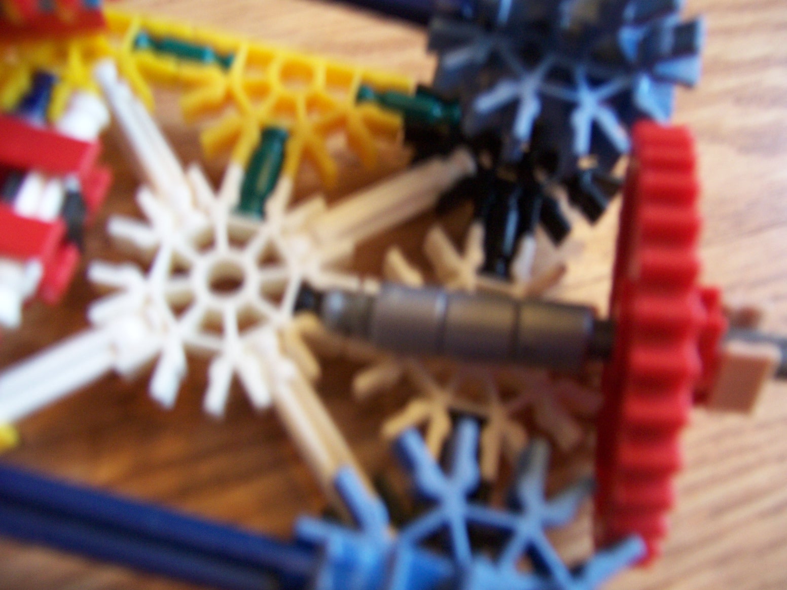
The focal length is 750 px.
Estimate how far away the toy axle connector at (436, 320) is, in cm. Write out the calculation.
Endpoints: (296, 308), (613, 341)
True span ≈ 4.5 cm
Span in pixels = √((613 - 296)² + (341 - 308)²) = 319 px
Distance = focal length × true span / span in pixels = 750 × 4.5 / 319 = 10.6 cm
